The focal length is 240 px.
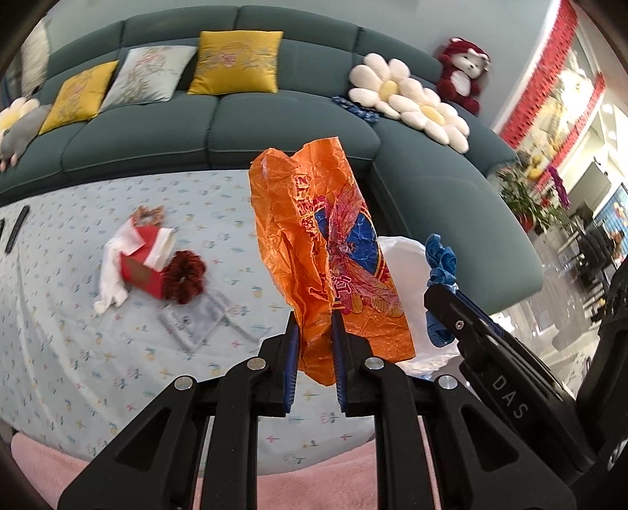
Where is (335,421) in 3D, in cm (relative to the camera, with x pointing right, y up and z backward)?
(2.8, -22.8, -27.4)

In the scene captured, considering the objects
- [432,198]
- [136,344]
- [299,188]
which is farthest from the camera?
[432,198]

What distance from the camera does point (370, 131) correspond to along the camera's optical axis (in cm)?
97.3

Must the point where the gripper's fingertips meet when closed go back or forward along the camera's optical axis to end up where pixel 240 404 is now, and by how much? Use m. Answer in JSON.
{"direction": "back", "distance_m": 0.073}

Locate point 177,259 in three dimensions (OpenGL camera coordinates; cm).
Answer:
(-21.3, -0.7, -33.4)

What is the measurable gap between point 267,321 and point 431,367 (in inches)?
10.51

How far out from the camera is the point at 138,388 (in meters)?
0.226

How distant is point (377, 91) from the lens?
117.6cm

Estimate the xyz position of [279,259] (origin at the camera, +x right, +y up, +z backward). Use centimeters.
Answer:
(-1.7, -0.2, -11.5)

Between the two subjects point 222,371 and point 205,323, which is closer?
point 222,371

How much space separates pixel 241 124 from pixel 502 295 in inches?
43.24

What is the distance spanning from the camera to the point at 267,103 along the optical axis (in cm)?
88.4

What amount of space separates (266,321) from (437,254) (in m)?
0.264

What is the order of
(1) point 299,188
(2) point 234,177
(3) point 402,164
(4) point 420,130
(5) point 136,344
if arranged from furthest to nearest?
(4) point 420,130 > (3) point 402,164 > (2) point 234,177 > (5) point 136,344 > (1) point 299,188

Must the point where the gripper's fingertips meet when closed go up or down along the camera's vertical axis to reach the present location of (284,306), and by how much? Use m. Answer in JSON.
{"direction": "down", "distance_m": 0.045}

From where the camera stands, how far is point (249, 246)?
0.409 meters

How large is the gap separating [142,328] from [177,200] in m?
0.270

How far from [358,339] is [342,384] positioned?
27 mm

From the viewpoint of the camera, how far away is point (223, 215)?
43.6 cm

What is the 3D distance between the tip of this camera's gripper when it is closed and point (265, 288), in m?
0.254

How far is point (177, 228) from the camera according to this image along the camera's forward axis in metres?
0.394

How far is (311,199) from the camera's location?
129 mm

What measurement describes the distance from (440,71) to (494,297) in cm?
166.6

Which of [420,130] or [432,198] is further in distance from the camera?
[420,130]

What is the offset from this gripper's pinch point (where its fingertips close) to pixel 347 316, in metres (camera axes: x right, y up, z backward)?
(0.020, -0.003, -0.011)

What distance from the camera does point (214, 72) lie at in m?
0.837

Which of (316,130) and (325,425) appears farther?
(316,130)
